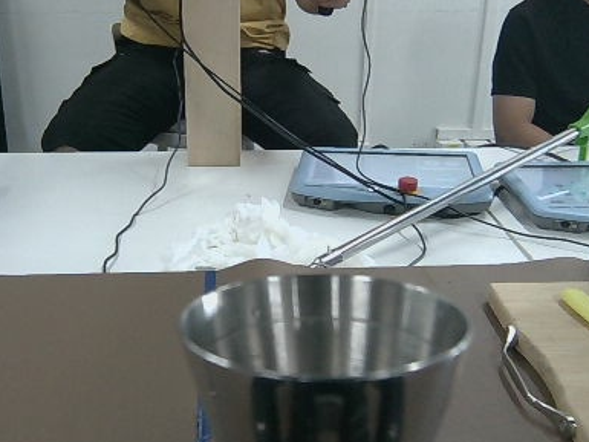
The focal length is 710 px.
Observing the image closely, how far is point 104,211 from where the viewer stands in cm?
105.1

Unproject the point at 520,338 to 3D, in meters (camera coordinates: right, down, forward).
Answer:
(0.168, 0.087, 0.541)

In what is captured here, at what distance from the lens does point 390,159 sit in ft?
3.932

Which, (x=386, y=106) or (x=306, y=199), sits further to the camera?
(x=386, y=106)

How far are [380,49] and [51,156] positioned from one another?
5.015ft

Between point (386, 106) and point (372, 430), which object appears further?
point (386, 106)

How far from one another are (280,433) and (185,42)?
1.016 metres

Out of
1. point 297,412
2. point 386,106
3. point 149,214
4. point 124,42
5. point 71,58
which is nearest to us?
point 297,412

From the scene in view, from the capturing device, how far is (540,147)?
3.670 ft

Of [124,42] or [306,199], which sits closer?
[306,199]

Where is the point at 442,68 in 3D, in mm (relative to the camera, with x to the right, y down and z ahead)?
(535, -553, 2568)

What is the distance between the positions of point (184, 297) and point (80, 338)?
0.098 meters

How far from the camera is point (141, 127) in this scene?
1.434m

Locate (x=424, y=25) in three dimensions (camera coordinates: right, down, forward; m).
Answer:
(0.458, -0.691, 2.500)

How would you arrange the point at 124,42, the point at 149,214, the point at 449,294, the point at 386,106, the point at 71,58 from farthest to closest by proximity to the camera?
the point at 386,106 → the point at 71,58 → the point at 124,42 → the point at 149,214 → the point at 449,294

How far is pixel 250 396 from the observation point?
0.229 m

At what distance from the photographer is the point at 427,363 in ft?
0.749

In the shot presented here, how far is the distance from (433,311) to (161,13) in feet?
4.717

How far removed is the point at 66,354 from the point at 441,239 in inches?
23.29

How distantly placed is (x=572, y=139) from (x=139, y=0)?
0.987m

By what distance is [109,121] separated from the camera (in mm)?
1382

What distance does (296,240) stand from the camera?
926mm

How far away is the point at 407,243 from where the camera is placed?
3.172 ft
